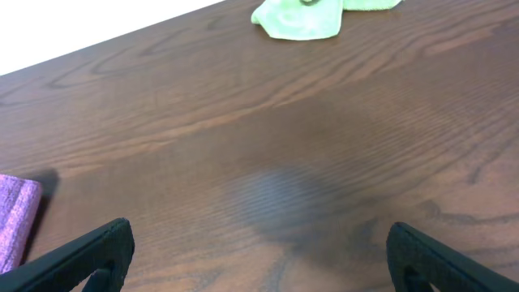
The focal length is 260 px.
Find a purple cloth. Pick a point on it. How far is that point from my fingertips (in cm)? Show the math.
Where the fingertips would meet: at (256, 241), depth ≈ 9.5 cm
Purple cloth: at (20, 191), depth ≈ 31.8 cm
Forward = object depth - fingertip depth = 31.8 - 9.5 = 22.3 cm
Right of the fingertips ≈ -28.8 cm
Down from the fingertips ≈ 2.2 cm
Straight-line distance = sqrt(forward^2 + right^2 + down^2) = sqrt(22.3^2 + (-28.8)^2 + 2.2^2) = 36.5 cm
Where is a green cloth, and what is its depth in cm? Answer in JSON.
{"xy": [293, 20], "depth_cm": 44.4}
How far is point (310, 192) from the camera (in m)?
0.282
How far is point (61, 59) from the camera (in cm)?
56.8
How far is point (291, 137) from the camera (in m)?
0.328
